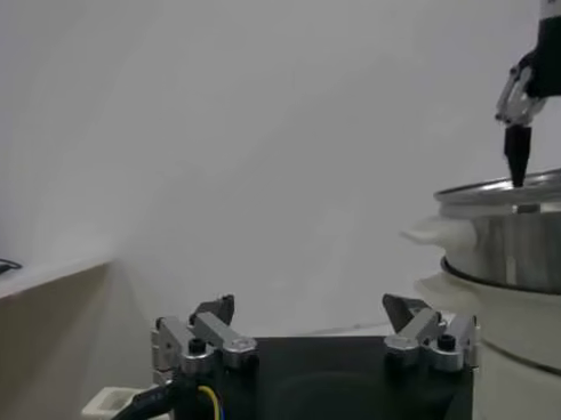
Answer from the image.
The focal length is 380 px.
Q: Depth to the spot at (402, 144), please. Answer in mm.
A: about 627 mm
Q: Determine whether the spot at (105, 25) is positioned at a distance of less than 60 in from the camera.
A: yes
